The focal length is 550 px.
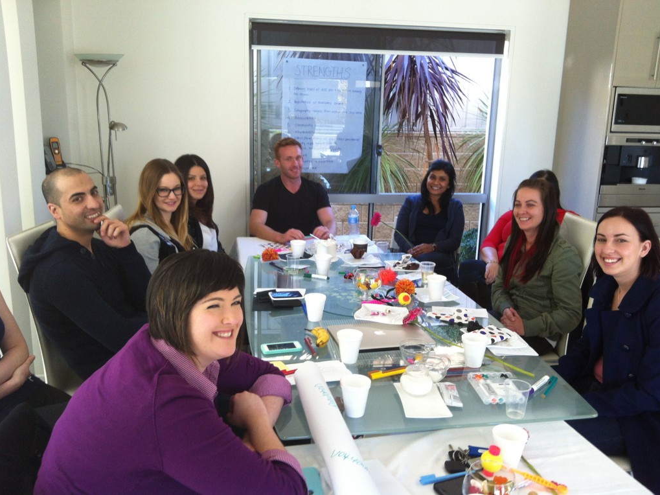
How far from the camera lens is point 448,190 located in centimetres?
374

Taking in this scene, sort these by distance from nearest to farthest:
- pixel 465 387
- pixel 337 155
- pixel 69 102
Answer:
pixel 465 387 < pixel 69 102 < pixel 337 155

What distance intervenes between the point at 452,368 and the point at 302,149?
290cm

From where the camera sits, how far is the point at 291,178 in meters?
3.76

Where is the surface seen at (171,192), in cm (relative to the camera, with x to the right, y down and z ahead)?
(-74, -26, 257)

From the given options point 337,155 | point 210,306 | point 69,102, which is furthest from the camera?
point 337,155

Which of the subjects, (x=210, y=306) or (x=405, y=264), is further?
(x=405, y=264)

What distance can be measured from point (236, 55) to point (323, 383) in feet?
10.3

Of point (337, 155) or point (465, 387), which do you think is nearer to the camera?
point (465, 387)

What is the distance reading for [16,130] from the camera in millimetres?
2665

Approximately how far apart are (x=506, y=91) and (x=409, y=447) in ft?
11.7

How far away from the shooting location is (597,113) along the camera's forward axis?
3.85 metres

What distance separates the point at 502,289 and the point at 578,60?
7.49 ft

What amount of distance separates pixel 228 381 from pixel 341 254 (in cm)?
159

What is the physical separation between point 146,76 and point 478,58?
8.32 feet

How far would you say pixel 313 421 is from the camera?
118 cm

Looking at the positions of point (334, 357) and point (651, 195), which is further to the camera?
point (651, 195)

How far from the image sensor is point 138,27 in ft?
12.3

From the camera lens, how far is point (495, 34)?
13.6 feet

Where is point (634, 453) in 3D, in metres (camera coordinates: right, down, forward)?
(0.86, 0.58, 1.57)

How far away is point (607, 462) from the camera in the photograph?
1198 mm

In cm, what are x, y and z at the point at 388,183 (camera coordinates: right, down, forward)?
(48, -52, 447)

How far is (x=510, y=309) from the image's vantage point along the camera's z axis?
237cm
